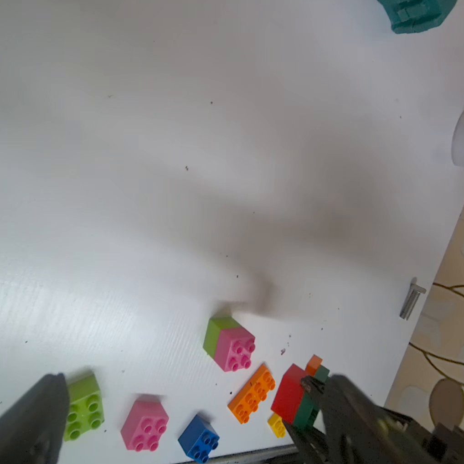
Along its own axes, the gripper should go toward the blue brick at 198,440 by zero centimetres right and twenty-five centimetres down.
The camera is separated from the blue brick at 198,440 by thirty-two centimetres.
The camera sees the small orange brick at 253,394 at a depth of thirty-seven centimetres.
